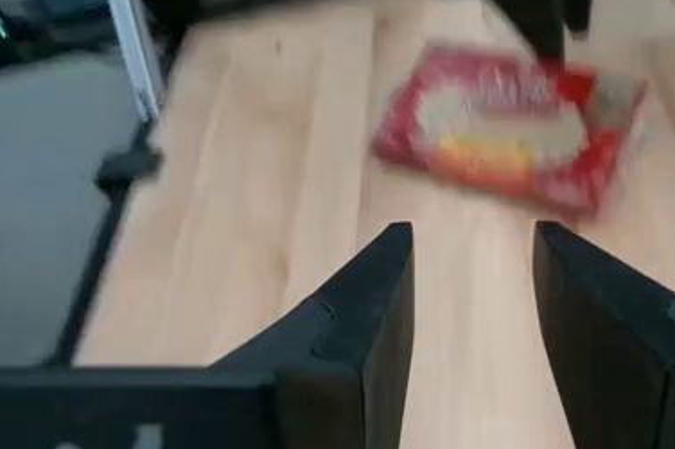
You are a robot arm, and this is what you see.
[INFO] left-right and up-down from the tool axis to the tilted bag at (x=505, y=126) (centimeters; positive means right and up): [4, -7]
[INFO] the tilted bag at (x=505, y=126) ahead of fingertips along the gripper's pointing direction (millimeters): 260
